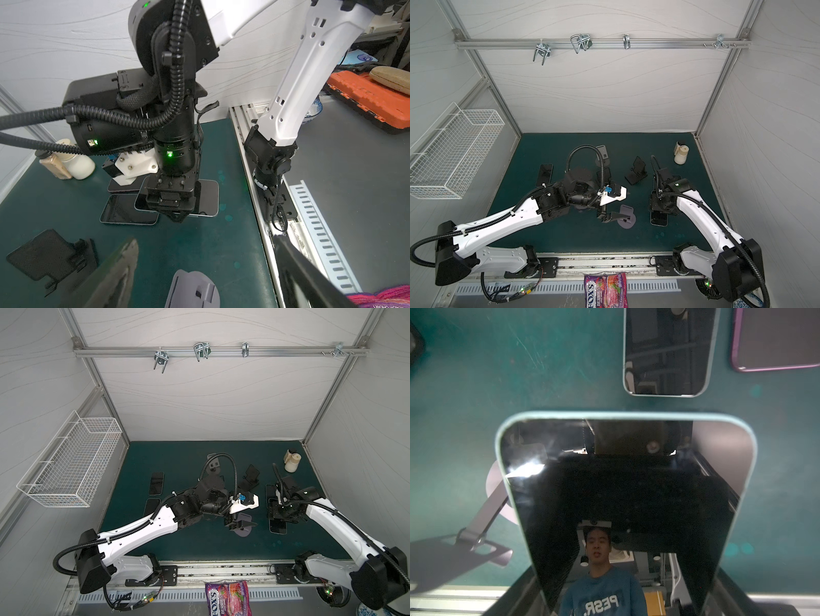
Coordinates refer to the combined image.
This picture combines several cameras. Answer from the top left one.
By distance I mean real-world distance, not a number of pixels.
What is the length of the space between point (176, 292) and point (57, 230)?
38.2cm

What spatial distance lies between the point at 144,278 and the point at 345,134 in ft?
1.984

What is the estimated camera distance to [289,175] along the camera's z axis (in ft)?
1.423

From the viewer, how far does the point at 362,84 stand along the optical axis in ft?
1.725

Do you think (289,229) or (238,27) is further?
(289,229)

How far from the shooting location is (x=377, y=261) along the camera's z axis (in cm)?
30.6

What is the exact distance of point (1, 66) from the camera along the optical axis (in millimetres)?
494

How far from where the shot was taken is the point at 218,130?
1.889ft

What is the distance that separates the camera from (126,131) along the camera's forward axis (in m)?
0.169

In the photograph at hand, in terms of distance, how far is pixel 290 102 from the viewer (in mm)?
260

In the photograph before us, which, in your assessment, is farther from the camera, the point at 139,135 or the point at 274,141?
the point at 274,141

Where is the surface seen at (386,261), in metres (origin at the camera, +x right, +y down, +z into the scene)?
(0.316, 0.173, 0.304)

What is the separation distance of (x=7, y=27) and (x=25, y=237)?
0.503 m

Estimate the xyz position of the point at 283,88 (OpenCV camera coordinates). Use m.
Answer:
(0.124, -0.097, 0.267)

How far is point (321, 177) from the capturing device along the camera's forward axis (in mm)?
417

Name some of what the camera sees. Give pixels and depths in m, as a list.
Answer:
- stand (192, 290): 0.255 m

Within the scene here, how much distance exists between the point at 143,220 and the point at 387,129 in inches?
26.59

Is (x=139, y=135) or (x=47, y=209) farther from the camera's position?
(x=47, y=209)
